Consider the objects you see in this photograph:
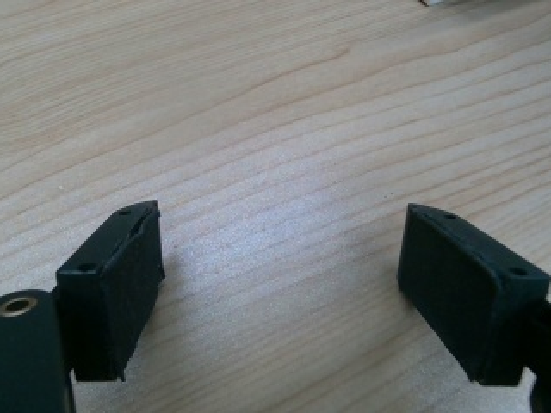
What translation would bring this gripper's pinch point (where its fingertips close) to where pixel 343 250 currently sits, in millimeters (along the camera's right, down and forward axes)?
(19, 7, 0)

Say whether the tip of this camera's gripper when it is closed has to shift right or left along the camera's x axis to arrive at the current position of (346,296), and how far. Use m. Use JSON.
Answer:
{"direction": "right", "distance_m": 0.019}

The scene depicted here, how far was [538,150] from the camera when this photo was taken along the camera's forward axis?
0.457ft

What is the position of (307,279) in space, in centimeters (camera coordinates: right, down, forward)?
(0.9, 2.1, 10.8)

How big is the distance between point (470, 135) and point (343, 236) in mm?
66

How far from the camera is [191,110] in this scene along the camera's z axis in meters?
0.135

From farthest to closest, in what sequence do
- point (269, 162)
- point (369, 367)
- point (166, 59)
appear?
point (166, 59) → point (269, 162) → point (369, 367)

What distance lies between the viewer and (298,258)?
0.110 m

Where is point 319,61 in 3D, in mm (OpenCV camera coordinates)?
(18, -59, 154)

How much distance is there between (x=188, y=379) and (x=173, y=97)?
0.098 m

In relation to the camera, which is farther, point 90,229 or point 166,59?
point 166,59

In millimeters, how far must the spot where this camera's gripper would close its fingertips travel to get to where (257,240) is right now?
7

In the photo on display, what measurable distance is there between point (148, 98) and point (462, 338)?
0.403 feet

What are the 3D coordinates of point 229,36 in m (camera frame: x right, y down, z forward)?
(-0.020, -0.072, 0.157)

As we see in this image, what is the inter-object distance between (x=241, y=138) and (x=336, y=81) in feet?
0.154

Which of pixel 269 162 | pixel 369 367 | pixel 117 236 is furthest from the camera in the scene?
pixel 269 162

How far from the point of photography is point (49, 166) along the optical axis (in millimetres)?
118

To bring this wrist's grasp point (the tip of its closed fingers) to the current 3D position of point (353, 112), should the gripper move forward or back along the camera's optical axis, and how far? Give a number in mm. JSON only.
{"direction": "forward", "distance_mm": 28}

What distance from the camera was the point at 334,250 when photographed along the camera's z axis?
113 mm

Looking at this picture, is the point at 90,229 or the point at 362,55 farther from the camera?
the point at 362,55

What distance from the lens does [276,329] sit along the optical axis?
0.328 feet

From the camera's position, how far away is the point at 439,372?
0.324ft

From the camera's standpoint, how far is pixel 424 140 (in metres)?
0.137

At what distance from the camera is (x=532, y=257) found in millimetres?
118

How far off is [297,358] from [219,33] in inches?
5.21

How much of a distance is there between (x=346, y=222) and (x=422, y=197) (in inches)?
1.09

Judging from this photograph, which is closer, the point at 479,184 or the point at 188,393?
the point at 188,393
